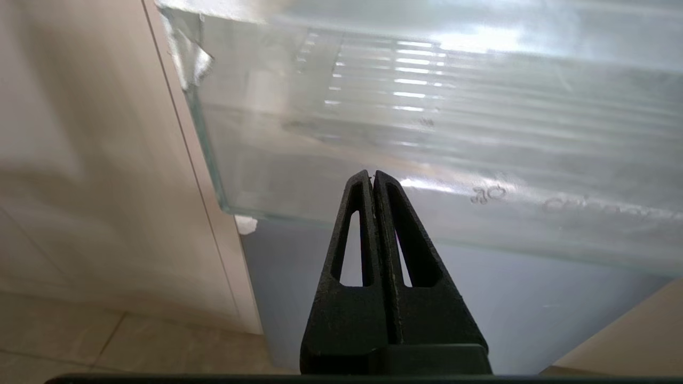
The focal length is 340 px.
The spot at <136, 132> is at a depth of 50.3 cm.
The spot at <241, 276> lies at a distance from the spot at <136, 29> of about 50.5 cm.
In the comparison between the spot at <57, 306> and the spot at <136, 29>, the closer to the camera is the spot at <136, 29>.
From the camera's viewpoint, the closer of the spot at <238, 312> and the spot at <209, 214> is the spot at <209, 214>.
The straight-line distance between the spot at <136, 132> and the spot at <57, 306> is 80.1 cm.
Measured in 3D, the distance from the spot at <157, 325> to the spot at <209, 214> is 54.4 cm.
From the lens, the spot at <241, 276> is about 74.0 cm away.
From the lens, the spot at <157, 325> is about 94.4 cm away.
